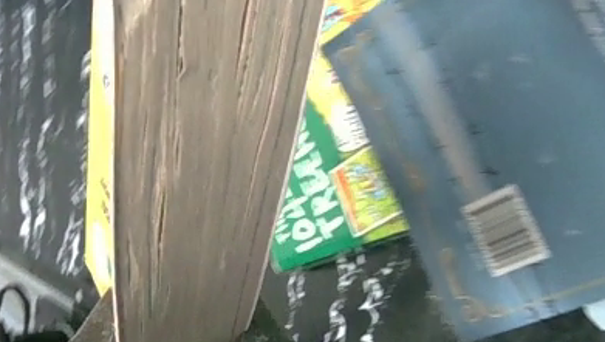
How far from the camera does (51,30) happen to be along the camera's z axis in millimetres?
673

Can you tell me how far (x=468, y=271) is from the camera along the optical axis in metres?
0.29

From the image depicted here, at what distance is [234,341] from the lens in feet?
0.35

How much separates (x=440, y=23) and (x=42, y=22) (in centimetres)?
52.5

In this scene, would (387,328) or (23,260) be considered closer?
(387,328)

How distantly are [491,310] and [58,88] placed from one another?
1.697ft

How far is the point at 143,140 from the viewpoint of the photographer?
8.0 cm

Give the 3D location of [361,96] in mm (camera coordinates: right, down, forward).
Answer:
(25, -33, 311)

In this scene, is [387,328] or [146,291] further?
[387,328]

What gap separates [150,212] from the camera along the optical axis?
0.280 feet

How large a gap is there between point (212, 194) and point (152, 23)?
0.02m

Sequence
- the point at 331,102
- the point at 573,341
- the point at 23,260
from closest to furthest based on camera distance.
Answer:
the point at 573,341, the point at 331,102, the point at 23,260

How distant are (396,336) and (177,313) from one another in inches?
11.09

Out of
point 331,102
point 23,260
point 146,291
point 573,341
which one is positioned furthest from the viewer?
point 23,260

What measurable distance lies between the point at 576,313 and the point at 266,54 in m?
0.26

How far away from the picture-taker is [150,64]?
0.250 feet

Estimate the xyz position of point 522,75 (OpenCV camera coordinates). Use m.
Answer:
(0.081, -0.036, 0.271)

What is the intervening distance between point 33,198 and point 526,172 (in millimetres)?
573

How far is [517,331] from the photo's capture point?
12.45 inches

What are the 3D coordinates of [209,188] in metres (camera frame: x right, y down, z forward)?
(-0.012, 0.002, 0.088)

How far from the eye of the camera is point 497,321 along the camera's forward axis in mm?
280

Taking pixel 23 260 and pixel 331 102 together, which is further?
pixel 23 260

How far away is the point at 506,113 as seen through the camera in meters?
0.28
